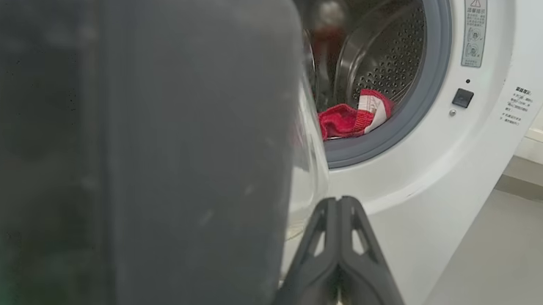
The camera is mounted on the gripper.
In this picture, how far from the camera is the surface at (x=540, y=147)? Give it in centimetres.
143.5 cm

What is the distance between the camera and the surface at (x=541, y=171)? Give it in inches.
54.3 in

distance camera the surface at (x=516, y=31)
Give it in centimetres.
36.5 cm

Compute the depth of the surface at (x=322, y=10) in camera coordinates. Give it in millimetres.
742 mm

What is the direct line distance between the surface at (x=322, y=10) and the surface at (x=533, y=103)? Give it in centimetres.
47.2 cm

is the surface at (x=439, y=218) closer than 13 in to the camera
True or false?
false

